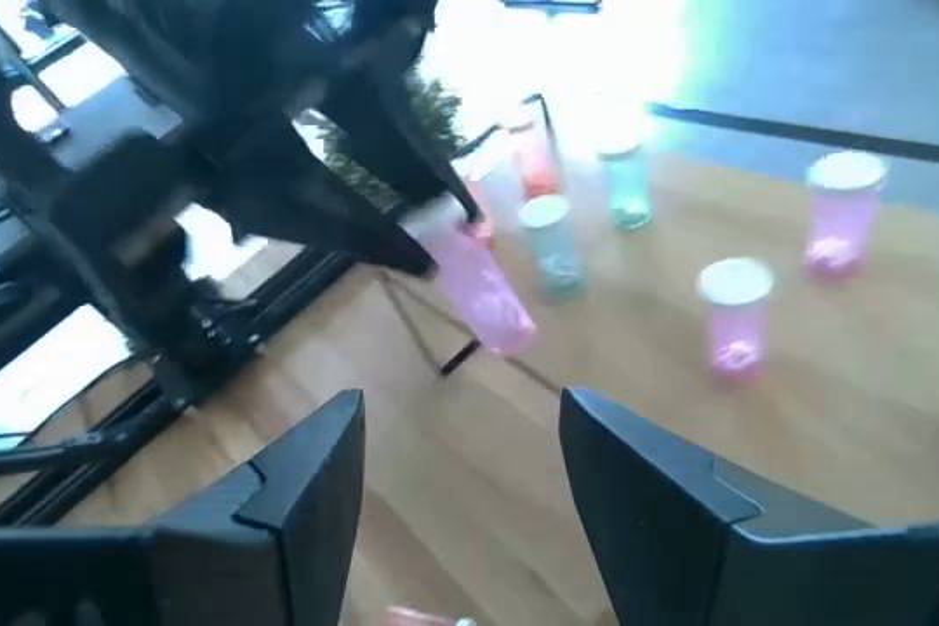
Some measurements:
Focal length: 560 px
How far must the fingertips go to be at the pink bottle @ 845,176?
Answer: 0.246 meters
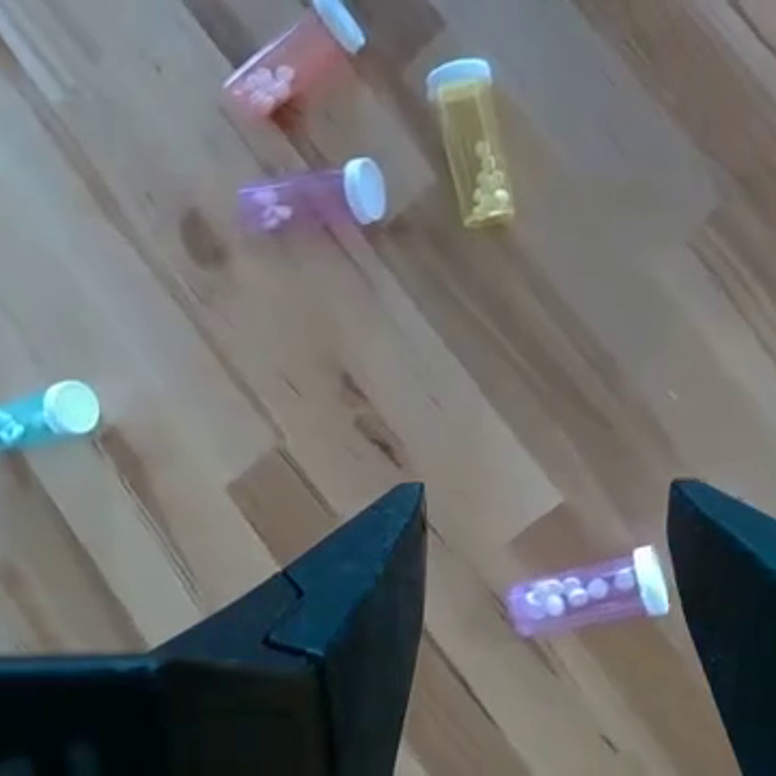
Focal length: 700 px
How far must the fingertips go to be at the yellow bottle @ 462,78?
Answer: 0.235 meters
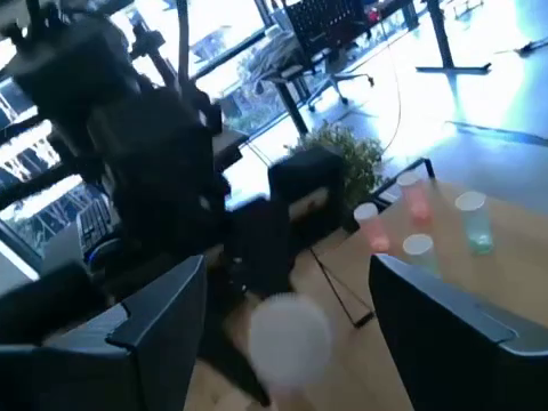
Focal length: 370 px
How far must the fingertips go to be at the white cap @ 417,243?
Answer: 0.274 meters
